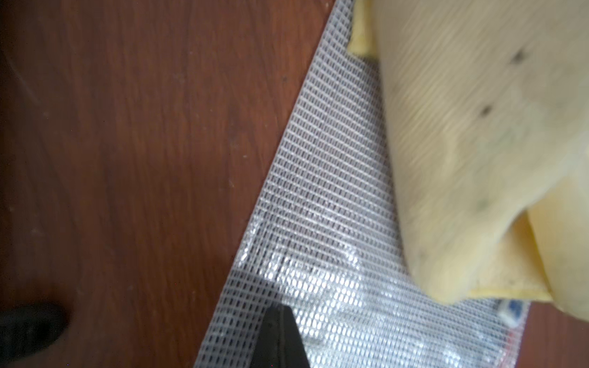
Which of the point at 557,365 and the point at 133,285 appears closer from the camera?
the point at 133,285

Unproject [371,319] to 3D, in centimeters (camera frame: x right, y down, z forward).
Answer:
(3.6, 6.0, 11.6)

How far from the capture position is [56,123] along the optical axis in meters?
0.068

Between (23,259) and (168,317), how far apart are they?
47 millimetres

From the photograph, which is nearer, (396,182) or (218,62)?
(218,62)

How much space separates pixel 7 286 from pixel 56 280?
12 mm

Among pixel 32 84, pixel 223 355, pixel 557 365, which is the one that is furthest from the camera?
pixel 557 365

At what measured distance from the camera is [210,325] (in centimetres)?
9.0

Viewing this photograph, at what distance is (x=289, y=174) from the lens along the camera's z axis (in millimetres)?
97

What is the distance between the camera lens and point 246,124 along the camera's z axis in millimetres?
90

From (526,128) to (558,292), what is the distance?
0.259ft

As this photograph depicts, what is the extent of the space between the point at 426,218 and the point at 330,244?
4.0 cm

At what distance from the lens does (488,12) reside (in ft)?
0.230

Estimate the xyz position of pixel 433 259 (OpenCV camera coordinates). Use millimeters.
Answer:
(57, 29, 102)

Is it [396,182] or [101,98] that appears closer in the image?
[101,98]

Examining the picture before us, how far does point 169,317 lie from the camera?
85 mm

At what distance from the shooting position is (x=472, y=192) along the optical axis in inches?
3.30

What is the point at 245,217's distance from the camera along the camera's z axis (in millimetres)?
92

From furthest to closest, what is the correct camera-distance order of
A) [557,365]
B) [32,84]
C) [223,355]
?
[557,365]
[223,355]
[32,84]

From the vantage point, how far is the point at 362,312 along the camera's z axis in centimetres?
11.4

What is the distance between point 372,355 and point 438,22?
0.432ft

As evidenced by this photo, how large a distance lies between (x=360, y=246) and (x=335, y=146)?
0.045 m

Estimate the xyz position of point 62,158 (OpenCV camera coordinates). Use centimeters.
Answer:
(-7.2, -0.7, 6.9)
